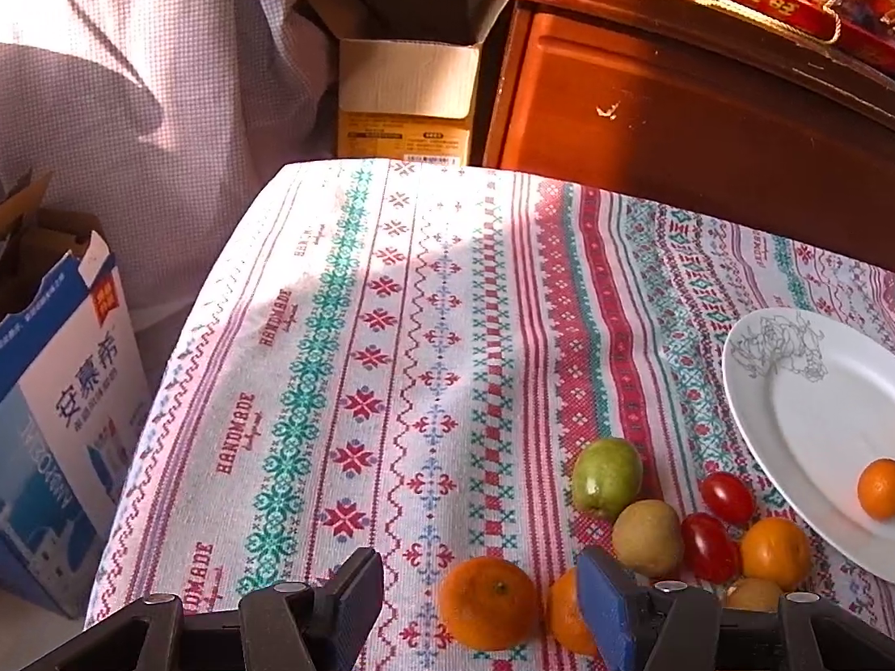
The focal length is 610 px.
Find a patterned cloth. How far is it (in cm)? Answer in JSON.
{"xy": [401, 351], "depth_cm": 28.1}
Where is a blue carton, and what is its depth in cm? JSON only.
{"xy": [2, 394], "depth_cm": 31.4}
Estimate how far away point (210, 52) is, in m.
0.372
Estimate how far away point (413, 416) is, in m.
0.253
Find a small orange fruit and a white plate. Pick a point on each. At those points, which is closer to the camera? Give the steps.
Small orange fruit: pixel (487, 596), depth ≈ 18.1 cm
White plate: pixel (819, 398), depth ≈ 31.3 cm
Comparison: 18.1 < 31.3
Answer: small orange fruit
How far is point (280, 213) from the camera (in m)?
0.337
